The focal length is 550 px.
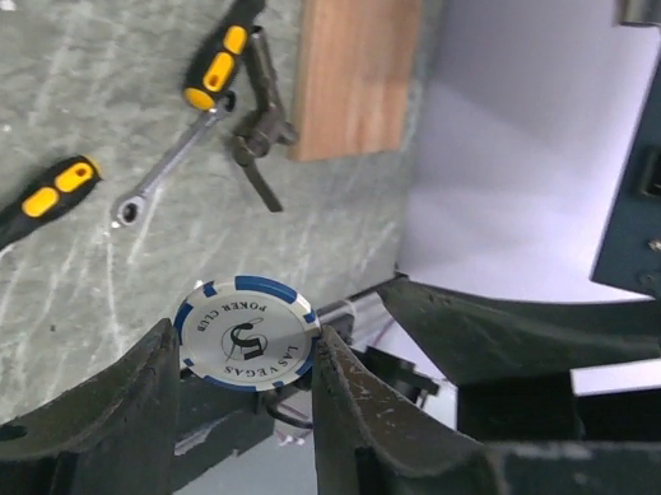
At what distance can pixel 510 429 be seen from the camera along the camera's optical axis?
0.237m

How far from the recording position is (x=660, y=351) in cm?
21.5

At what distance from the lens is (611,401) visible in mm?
236

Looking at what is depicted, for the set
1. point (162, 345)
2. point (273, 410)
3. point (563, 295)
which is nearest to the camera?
point (162, 345)

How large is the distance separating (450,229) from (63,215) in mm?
627

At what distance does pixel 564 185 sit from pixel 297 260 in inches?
15.45

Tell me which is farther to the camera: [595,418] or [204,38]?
[204,38]

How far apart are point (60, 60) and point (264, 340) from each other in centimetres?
23.6

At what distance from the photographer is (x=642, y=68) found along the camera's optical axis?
2.272 ft

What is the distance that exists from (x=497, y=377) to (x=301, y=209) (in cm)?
34.1

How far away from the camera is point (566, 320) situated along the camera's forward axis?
0.223 m

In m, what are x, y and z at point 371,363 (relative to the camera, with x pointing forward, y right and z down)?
(0.579, 0.041, 0.122)

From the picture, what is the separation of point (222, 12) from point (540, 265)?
563mm

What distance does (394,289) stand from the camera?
0.217 m

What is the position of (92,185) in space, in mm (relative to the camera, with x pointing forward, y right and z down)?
(306, -137, -36)

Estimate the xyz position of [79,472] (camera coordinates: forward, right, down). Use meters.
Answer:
(0.060, -0.029, 0.026)

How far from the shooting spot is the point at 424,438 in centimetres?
7.5

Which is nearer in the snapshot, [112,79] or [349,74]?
[112,79]

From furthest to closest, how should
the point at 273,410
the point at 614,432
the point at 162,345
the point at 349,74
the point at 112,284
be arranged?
the point at 273,410
the point at 349,74
the point at 112,284
the point at 614,432
the point at 162,345

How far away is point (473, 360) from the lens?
0.786 ft

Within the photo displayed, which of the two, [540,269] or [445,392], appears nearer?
[445,392]

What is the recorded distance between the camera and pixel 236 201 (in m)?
0.463

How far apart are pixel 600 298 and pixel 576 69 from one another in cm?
29.3
